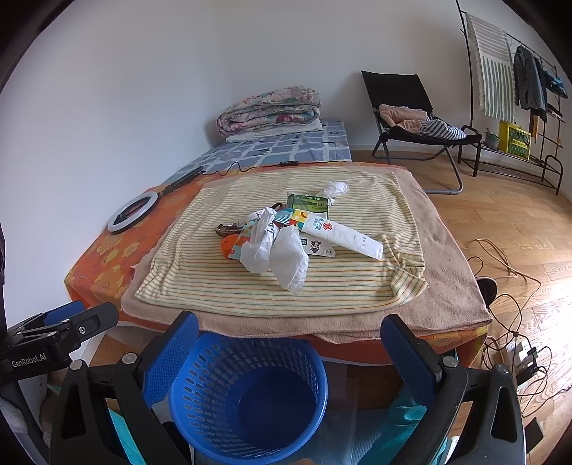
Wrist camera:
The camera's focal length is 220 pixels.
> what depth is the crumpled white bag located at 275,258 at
roughly 30.6 cm
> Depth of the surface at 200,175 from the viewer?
roughly 83.2 cm
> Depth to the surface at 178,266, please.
roughly 38.6 cm
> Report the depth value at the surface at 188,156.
roughly 122.5 cm
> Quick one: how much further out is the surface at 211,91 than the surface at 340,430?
roughly 98.5 cm
